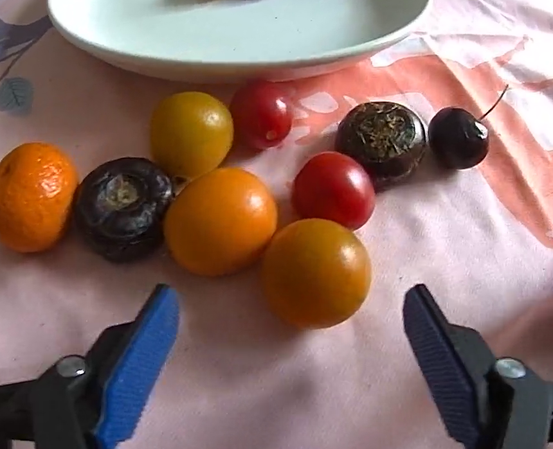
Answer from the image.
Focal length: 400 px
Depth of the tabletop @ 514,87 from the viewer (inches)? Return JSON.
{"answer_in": 8.2}
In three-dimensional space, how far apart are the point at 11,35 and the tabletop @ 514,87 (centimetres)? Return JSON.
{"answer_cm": 35.0}
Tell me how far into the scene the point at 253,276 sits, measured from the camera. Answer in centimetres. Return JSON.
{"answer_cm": 14.6}
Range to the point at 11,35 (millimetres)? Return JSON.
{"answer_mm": 214}
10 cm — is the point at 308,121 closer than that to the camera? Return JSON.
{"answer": false}
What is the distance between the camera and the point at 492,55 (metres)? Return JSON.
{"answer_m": 0.222}
